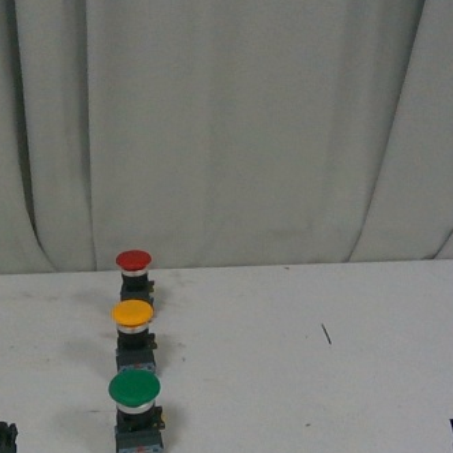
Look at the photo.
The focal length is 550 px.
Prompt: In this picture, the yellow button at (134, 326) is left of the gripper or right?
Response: left

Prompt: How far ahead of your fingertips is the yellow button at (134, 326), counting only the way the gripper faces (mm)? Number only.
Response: 336

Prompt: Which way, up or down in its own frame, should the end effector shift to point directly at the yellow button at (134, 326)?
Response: down

